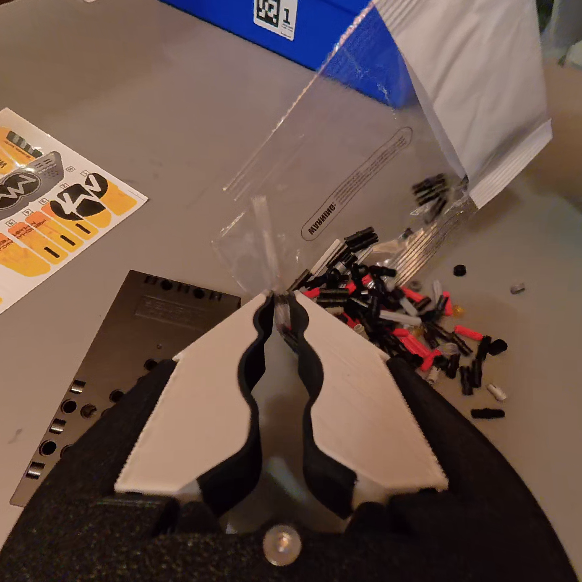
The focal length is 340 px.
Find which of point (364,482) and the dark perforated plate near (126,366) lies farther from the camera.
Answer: dark perforated plate near (126,366)
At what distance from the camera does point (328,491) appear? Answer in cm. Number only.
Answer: 6.8
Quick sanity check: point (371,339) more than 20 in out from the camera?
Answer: No
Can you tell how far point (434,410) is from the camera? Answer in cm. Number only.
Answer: 7.8
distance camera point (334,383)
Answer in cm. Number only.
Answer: 8.6
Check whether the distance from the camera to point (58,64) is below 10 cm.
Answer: No
